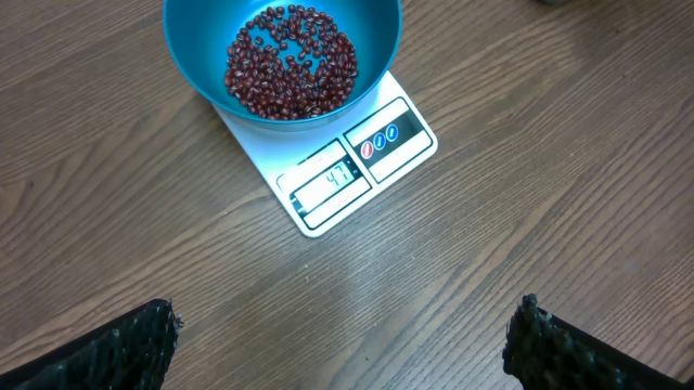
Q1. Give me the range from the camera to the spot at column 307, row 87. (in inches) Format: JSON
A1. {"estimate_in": 11.8}

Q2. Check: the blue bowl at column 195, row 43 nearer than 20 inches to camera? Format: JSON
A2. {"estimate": true}

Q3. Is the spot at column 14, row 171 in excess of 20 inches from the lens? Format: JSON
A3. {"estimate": false}

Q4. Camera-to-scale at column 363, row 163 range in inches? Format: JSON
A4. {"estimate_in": 12.5}

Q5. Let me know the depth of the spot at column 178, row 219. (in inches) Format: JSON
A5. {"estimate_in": 12.4}

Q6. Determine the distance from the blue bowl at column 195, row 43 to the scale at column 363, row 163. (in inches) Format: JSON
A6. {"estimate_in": 6.5}

